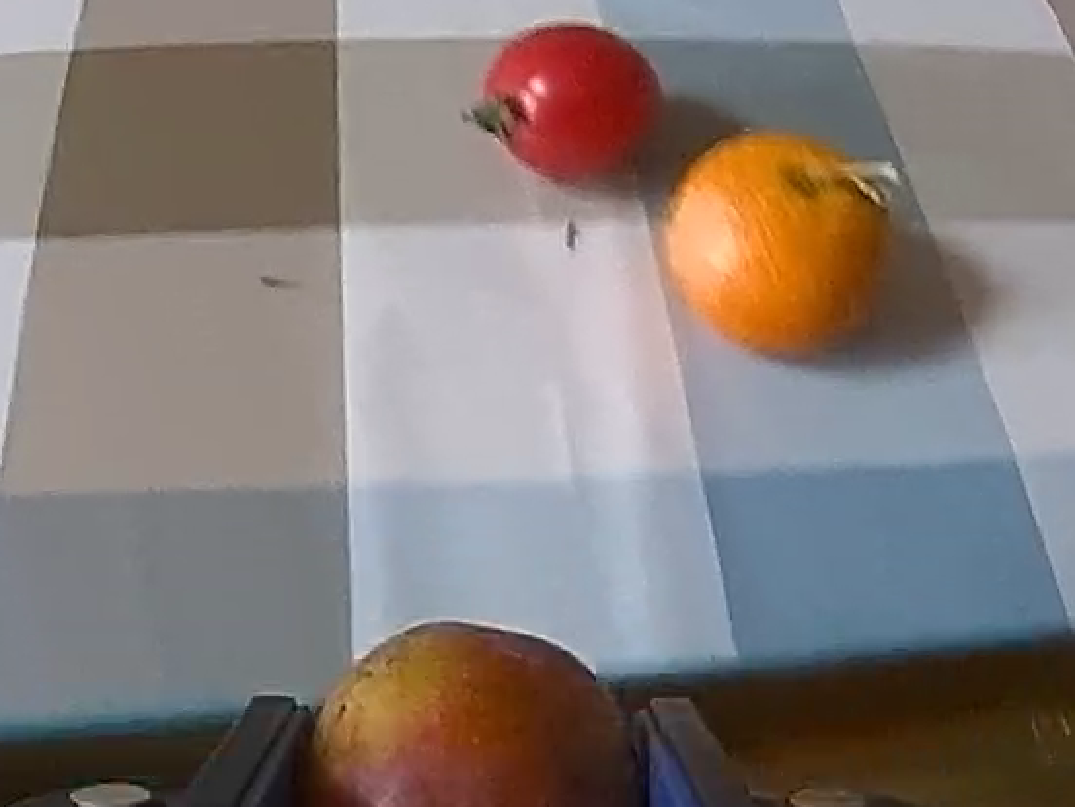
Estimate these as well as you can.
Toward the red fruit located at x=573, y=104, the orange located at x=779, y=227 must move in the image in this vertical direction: up.
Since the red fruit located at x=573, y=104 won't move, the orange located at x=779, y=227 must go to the left in the image to meet it.
